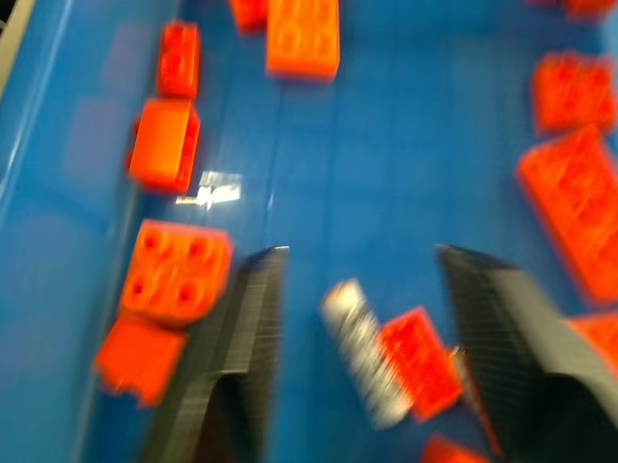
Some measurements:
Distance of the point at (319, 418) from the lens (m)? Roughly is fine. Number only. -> 0.13
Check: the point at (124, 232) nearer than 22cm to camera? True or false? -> true
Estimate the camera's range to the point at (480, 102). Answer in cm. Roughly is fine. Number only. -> 17
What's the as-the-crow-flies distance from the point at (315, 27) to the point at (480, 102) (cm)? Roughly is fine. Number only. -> 8
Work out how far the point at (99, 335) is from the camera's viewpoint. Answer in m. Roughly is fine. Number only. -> 0.14
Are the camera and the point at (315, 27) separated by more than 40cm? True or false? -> false
